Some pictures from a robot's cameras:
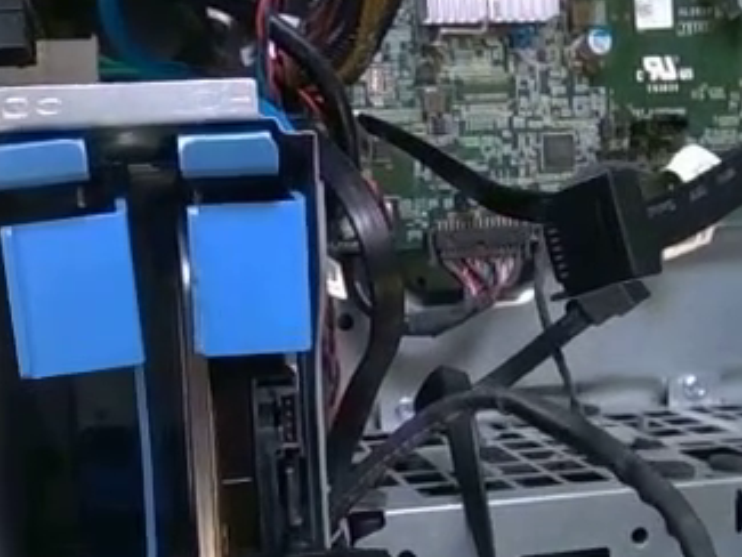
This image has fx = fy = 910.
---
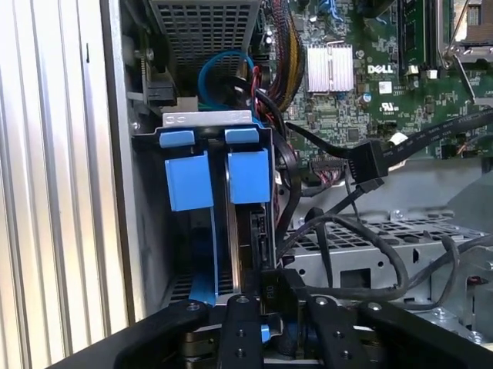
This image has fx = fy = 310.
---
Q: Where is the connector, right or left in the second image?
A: right
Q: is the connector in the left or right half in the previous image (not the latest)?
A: right
